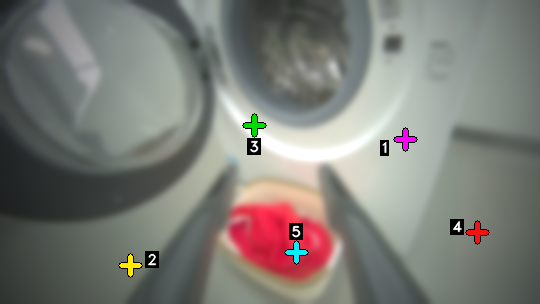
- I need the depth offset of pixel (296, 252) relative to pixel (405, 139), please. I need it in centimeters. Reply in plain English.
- The gap is 14.6 cm.
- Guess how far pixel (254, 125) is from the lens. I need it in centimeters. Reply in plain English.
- 60.7 cm from the camera.
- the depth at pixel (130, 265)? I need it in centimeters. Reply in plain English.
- Around 66.0 cm.
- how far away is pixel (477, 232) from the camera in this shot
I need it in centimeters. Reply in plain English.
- Estimated at 55.9 cm.
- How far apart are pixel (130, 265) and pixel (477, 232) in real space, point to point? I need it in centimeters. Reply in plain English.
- Around 105.6 cm, point to point.
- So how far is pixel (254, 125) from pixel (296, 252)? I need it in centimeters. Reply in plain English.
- Around 36.3 cm, point to point.
